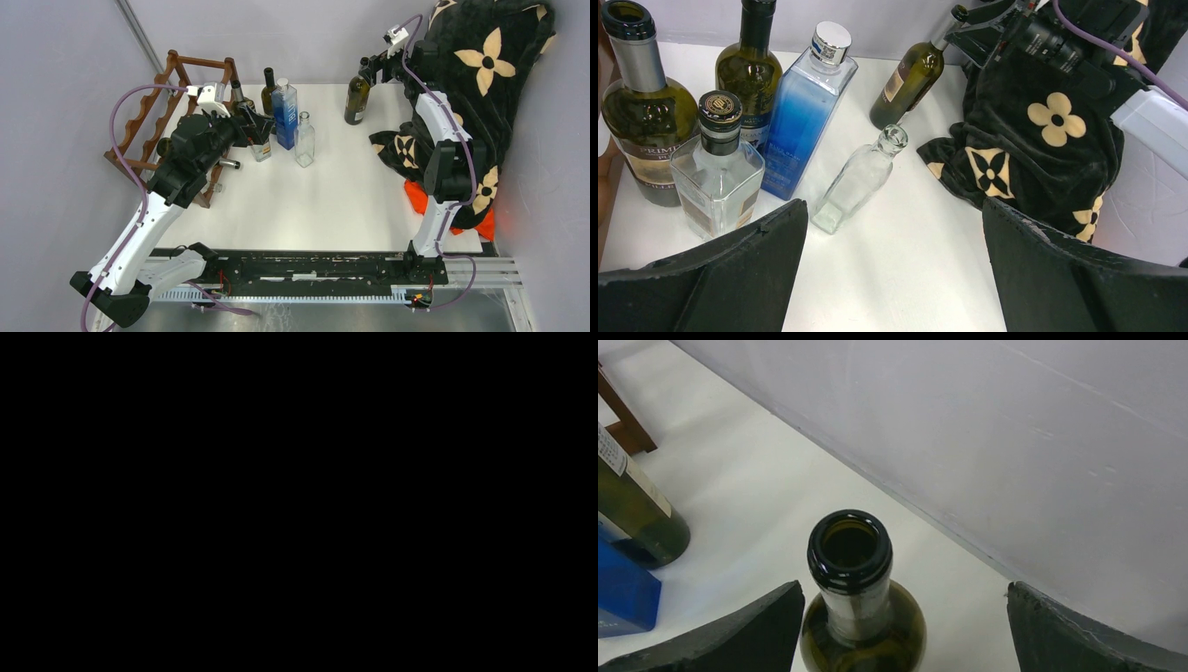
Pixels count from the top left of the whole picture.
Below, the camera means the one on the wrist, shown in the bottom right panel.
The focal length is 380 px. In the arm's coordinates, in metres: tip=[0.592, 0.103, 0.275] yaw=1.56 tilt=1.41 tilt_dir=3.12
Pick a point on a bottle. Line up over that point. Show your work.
Bottle: at (864, 624)
Where the gripper would land: (896, 624)
Error right in the image ≈ -0.015 m
Error up in the image ≈ -0.010 m
Image right, in the arm's axes = (cos(yaw), sin(yaw)) = (cos(1.56), sin(1.56)) = (0.011, 1.000)
Image up, in the arm's axes = (-sin(yaw), cos(yaw)) = (-1.000, 0.011)
Move = error right * image right + error up * image up = -0.015 * (0.011, 1.000) + (-0.010) * (-1.000, 0.011) = (0.010, -0.015) m
Target = tip + move = (0.592, 0.103) + (0.010, -0.015) = (0.602, 0.088) m
Distance to move = sqrt(0.010^2 + (-0.015)^2) = 0.018 m
Already lined up (within 0.02 m)? 0.018 < 0.02, so yes
